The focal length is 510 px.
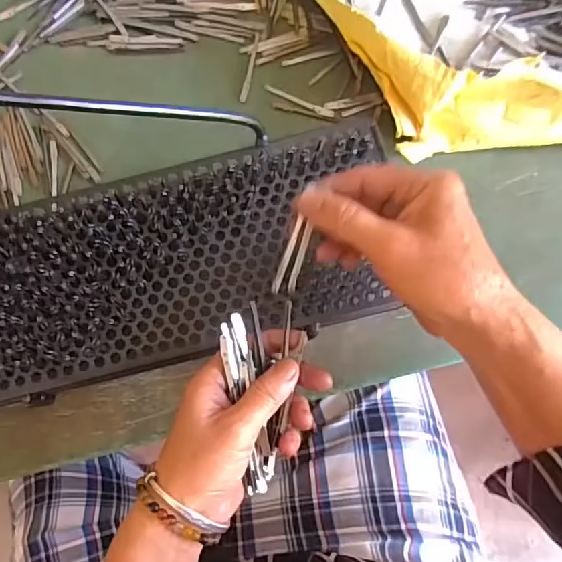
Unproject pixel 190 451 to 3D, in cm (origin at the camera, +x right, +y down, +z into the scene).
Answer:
(-5.4, 9.9, 28.4)

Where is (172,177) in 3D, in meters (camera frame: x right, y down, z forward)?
(-0.086, -0.077, 0.389)

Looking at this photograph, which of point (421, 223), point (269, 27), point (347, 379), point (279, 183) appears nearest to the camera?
point (421, 223)

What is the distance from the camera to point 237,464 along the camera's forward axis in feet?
0.946

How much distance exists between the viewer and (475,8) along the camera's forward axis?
0.517 metres

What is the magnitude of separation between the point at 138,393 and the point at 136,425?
0.027 metres

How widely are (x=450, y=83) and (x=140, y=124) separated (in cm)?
26.3

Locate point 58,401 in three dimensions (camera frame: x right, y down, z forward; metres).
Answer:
(-0.192, 0.104, 0.408)

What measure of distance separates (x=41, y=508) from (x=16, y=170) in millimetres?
328

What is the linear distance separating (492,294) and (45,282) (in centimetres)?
28.6

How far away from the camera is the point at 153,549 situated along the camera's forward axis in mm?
270

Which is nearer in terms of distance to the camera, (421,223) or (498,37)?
(421,223)

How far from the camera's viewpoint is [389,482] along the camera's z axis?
0.454m

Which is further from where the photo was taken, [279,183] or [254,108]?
[254,108]

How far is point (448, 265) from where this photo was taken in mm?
278

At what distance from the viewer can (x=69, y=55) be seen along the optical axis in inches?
18.66

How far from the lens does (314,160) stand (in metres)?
0.399

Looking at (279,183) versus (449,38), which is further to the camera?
(449,38)

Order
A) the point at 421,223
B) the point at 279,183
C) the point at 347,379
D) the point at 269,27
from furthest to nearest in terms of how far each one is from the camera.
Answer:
the point at 269,27 > the point at 347,379 > the point at 279,183 > the point at 421,223

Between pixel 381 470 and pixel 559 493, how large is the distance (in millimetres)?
171

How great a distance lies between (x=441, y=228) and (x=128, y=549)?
24.2cm

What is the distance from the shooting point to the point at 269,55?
0.492m

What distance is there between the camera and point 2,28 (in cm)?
47.2
